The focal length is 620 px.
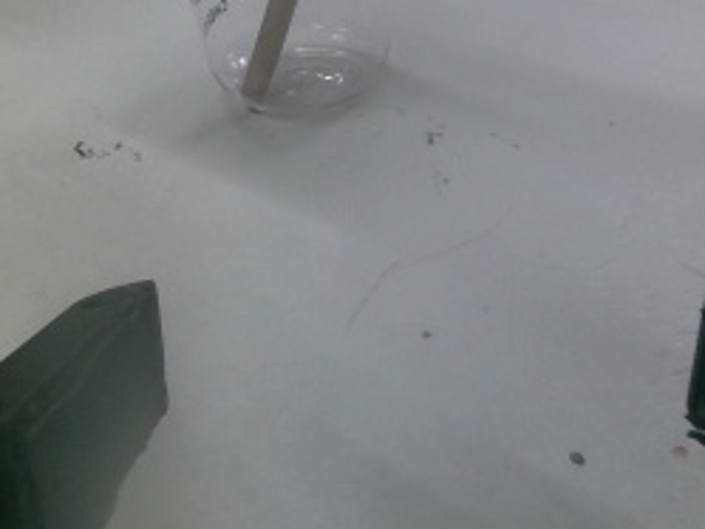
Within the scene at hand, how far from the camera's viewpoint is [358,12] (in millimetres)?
208

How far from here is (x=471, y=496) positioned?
4.95 inches

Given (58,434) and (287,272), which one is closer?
(58,434)

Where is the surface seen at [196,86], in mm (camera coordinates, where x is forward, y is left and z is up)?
(256, 64, 74)

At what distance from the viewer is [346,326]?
0.524 feet

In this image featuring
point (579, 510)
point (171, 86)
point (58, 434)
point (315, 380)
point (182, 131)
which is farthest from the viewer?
point (171, 86)

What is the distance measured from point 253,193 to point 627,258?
116 mm

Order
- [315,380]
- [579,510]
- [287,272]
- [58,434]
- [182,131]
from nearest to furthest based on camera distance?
[58,434]
[579,510]
[315,380]
[287,272]
[182,131]

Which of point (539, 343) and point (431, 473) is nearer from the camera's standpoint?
point (431, 473)

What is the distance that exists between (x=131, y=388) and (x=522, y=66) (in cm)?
21.2

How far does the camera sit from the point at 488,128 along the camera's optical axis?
216mm

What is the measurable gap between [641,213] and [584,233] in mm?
20

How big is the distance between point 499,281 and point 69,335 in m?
0.117

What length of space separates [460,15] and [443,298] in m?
0.171

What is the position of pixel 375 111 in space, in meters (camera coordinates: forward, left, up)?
(0.230, -0.009, 0.057)

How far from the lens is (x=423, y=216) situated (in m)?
0.187

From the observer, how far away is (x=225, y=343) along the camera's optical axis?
0.160 metres

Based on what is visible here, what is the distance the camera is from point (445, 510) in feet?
0.408

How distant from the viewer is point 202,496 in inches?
5.17

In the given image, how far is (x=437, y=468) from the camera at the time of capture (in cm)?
13.1

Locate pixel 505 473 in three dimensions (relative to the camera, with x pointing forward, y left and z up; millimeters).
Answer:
(128, -32, -44)
